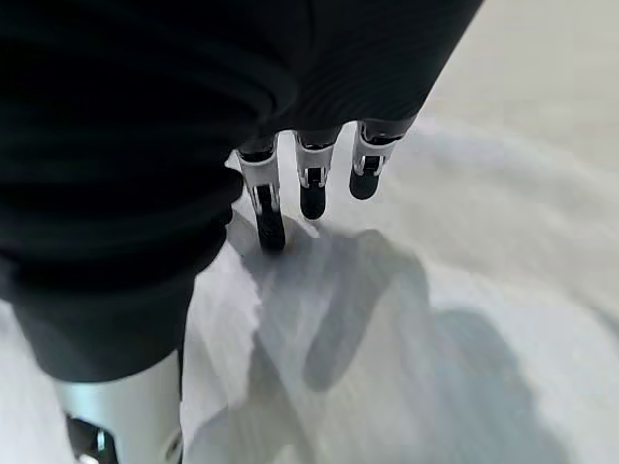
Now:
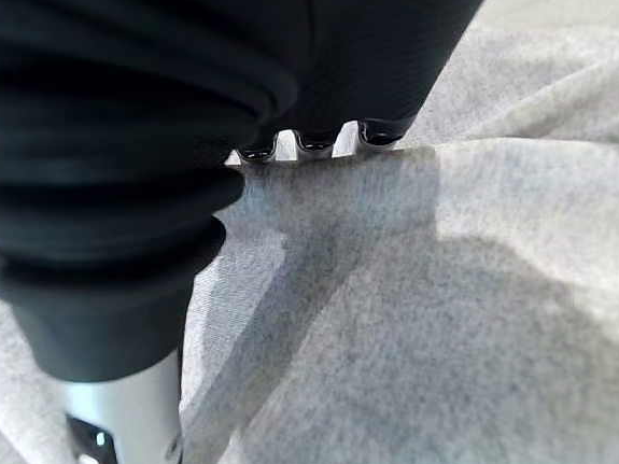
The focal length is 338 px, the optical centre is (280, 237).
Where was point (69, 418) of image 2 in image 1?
on the gripper
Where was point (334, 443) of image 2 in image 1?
out of view
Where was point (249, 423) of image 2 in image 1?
out of view
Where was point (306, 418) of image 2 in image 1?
out of view
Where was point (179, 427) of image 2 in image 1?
on the gripper
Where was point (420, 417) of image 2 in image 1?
out of view
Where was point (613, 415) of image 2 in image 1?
out of view
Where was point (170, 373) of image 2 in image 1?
on the gripper
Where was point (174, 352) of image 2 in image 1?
on the gripper
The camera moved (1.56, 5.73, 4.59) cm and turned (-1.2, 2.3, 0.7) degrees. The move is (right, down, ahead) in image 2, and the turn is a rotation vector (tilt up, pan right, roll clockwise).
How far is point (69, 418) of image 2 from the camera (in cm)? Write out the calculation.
Same point in image 1: it moves with the camera, so can't triangulate
Depth: about 6.3 cm
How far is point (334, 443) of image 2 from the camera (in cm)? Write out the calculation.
Same point in image 1: out of view, so can't triangulate
Depth: about 9.6 cm
